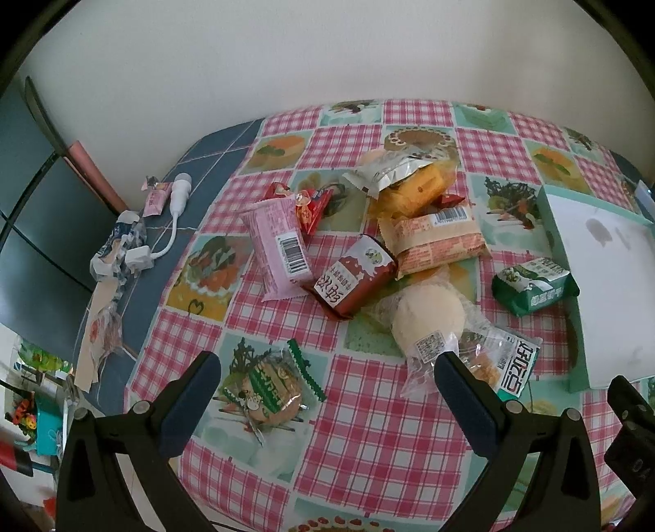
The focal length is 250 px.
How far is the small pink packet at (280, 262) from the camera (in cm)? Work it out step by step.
True size ≈ 10.1 cm
Endpoints: (266, 199), (288, 298)
Size in pixels = √((288 − 266)² + (298 − 199)²) = 101 px
Distance from the camera = focal length × true size / size in pixels = 250 × 10.1 / 101 = 25.0 cm
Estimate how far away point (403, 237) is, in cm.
21.6
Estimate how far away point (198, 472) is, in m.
0.166
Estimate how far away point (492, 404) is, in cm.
6.2
